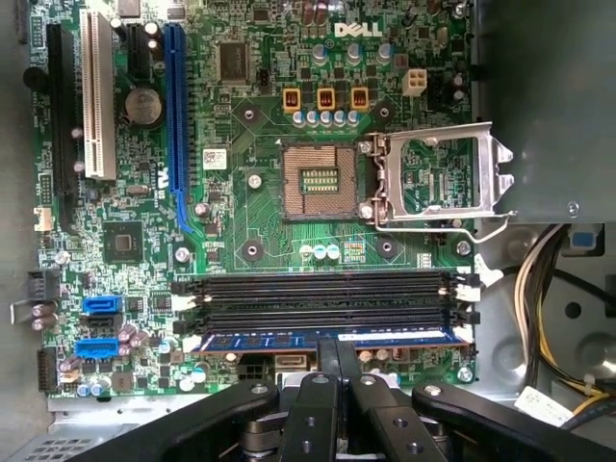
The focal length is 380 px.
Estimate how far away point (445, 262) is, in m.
0.214
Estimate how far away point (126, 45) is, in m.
0.204
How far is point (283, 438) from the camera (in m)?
0.082
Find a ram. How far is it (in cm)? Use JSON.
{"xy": [279, 341], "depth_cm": 19.8}
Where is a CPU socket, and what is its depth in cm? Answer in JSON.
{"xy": [317, 181], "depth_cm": 21.1}
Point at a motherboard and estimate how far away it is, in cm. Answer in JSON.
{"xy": [240, 240], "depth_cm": 21.2}
